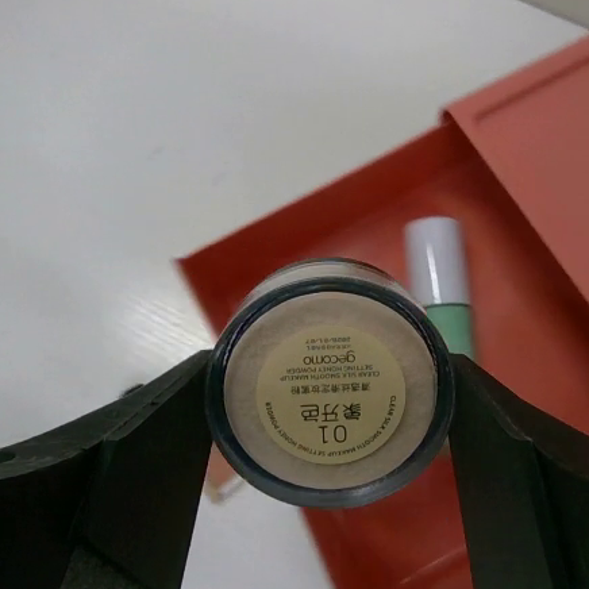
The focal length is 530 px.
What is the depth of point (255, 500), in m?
0.399
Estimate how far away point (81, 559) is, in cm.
7.4
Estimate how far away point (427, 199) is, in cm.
29.7
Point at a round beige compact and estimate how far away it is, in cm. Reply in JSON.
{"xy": [330, 405], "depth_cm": 12.7}
